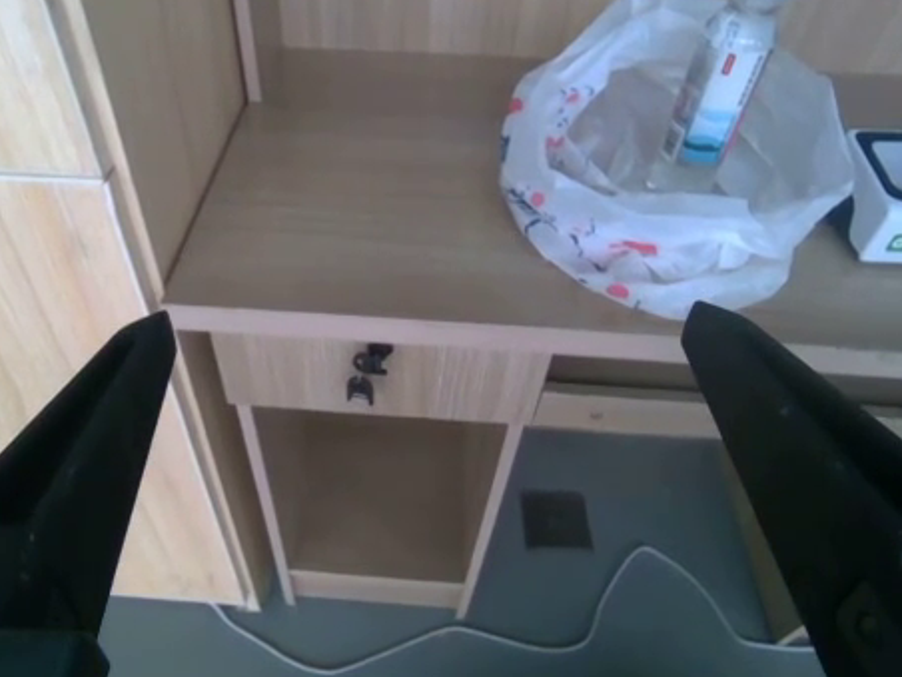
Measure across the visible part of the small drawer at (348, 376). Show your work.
Physical size ~ 28.5 cm
Opposite edges: (220, 368), (538, 389)
Size in the image = sqrt((538 - 220)**2 + (389 - 368)**2) = 319 px
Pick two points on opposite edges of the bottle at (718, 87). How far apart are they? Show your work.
Physical size ~ 5.1 cm
Opposite edges: (687, 75), (747, 99)
Size in the image = sqrt((747 - 687)**2 + (99 - 75)**2) = 65 px
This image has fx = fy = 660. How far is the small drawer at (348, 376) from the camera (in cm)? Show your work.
Distance = focal length * physical size / size in the image = 660 * 28.5 / 319 = 59.0 cm
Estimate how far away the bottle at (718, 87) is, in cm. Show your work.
Distance = focal length * physical size / size in the image = 660 * 5.1 / 65 = 51.8 cm
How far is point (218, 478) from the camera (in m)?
0.72
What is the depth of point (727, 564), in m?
1.07
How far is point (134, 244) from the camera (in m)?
0.49
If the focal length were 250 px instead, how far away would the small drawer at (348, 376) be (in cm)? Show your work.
Distance = focal length * physical size / size in the image = 250 * 28.5 / 319 = 22.3 cm
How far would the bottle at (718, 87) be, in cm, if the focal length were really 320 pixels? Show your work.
Distance = focal length * physical size / size in the image = 320 * 5.1 / 65 = 25.1 cm
